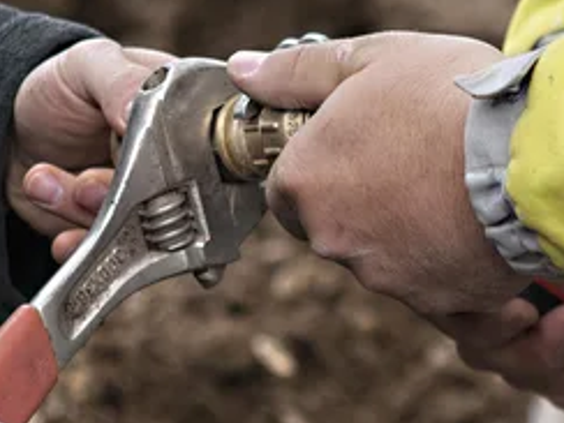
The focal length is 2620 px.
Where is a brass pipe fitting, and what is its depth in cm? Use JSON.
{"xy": [253, 137], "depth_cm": 110.3}
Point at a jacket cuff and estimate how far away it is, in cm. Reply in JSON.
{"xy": [495, 160], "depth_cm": 103.1}
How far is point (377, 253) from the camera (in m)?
1.09
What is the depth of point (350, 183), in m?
1.07
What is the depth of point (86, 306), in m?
1.05
